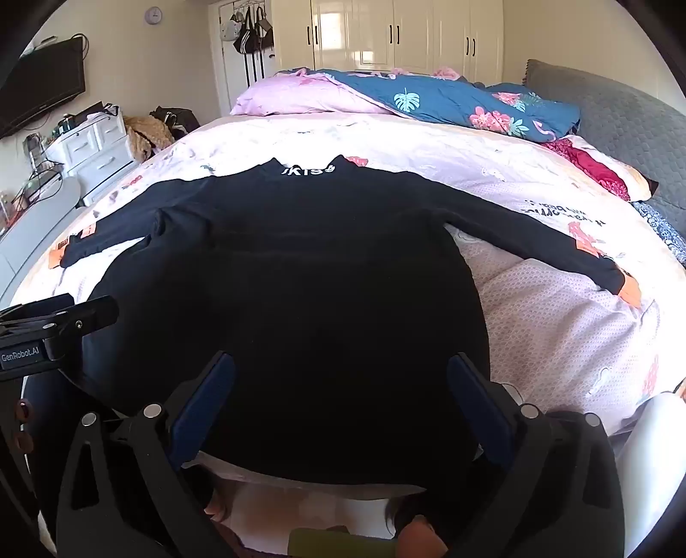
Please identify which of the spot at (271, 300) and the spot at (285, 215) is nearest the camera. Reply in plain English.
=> The spot at (271, 300) is closest.
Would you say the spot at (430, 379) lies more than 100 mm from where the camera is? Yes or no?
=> yes
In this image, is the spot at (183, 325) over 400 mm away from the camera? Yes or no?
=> no
